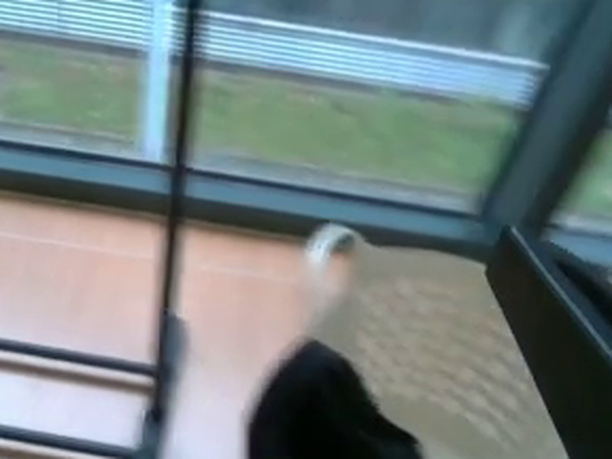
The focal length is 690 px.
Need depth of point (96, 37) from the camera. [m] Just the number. 1.32
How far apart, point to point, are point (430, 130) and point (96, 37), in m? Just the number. 0.70
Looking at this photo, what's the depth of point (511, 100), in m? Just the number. 1.49
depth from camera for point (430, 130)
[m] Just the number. 1.51
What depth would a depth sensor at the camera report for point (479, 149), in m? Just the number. 1.54
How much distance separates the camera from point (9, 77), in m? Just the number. 1.33
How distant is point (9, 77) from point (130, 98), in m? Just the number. 0.25
